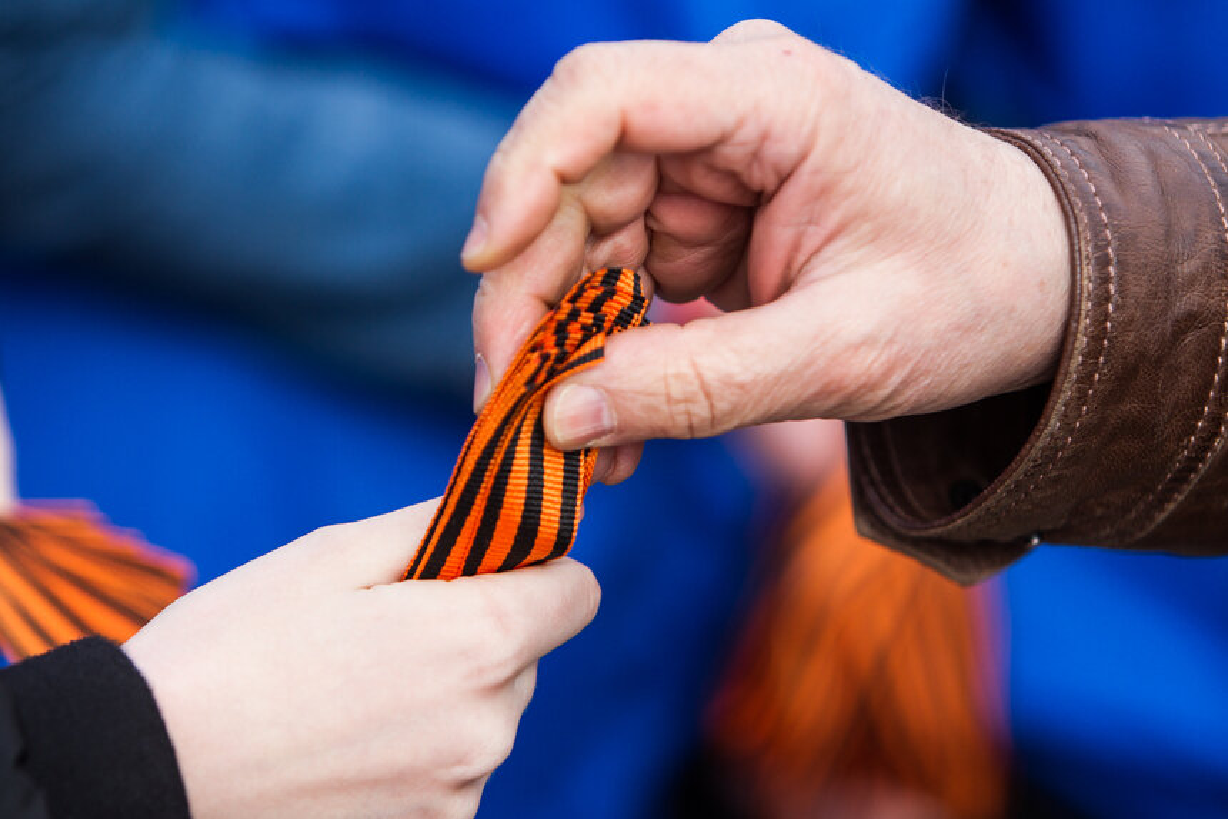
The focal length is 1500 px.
What's the grasp width for the orange and black striped ribbon @ (517, 453)? -> I'd put it at 30 millimetres.
Compute the depth of the orange and black striped ribbon @ (517, 453) in camera coordinates. -> The depth is 348 millimetres.
